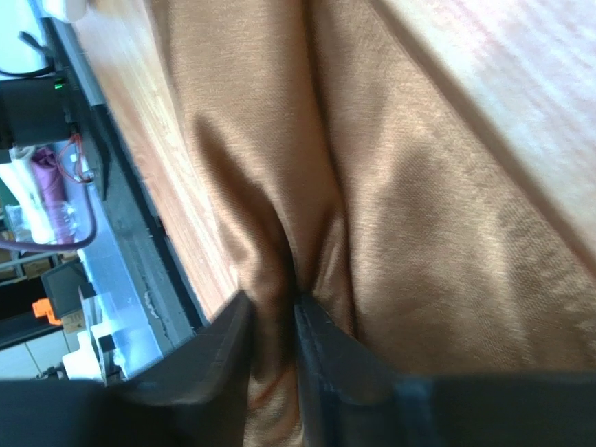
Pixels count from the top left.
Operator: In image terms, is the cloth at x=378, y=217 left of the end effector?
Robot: no
